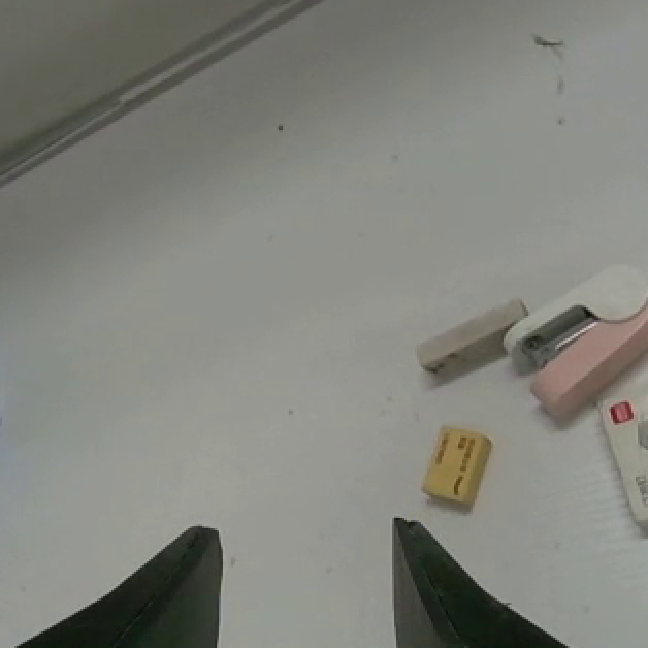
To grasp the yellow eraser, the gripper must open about 2.3 cm.
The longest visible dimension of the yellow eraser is 3.3 cm.
